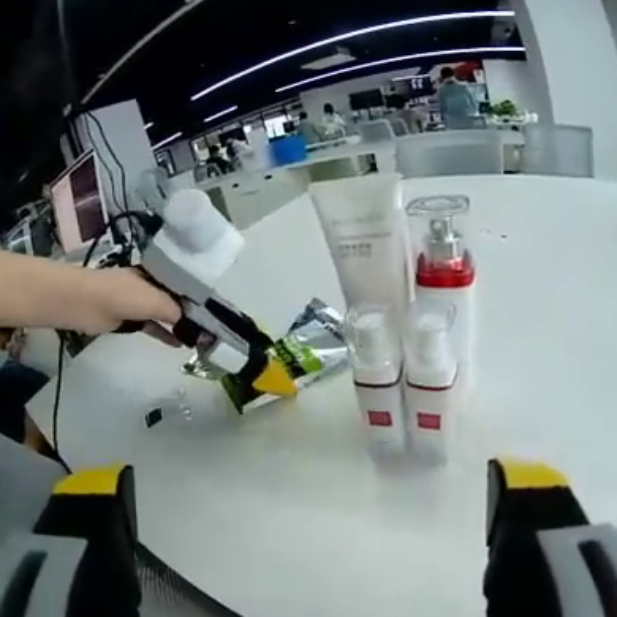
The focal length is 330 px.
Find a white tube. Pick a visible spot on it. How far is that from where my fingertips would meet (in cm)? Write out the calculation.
Where the fingertips would meet: pixel (338, 454), depth ≈ 12.8 cm
White tube: pixel (361, 212), depth ≈ 19.7 cm
Ahead = object depth - fingertip depth = 19.7 - 12.8 = 6.9 cm
Right of the fingertips ≈ 2.0 cm
Down from the fingertips ≈ -12.1 cm
Straight-line distance = √(ahead² + right² + down²) = √(6.9² + 2.0² + (-12.1)²) = 14.1 cm
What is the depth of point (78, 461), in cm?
29.8
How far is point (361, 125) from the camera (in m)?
3.166
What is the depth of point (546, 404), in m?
0.217
